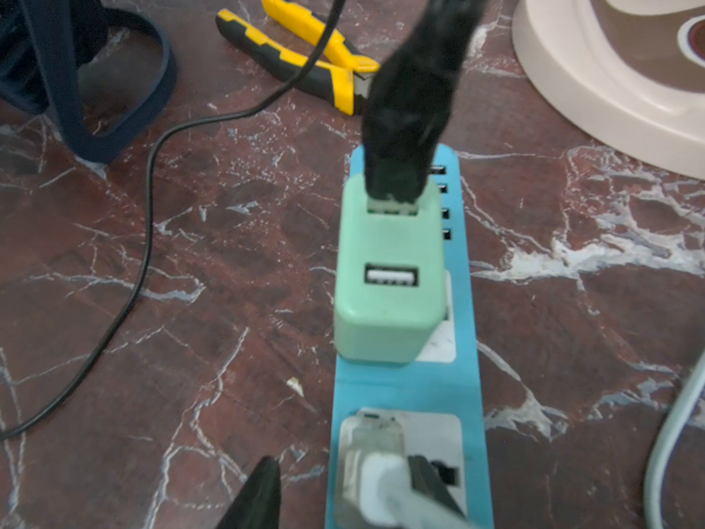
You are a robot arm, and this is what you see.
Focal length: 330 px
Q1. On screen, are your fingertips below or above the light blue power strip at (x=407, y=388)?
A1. Below

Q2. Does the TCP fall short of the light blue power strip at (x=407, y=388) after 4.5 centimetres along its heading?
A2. No

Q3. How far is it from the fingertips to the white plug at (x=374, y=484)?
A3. Approximately 2.4 centimetres

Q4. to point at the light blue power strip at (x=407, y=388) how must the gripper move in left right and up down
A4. Right 2.1 centimetres, up 1.1 centimetres

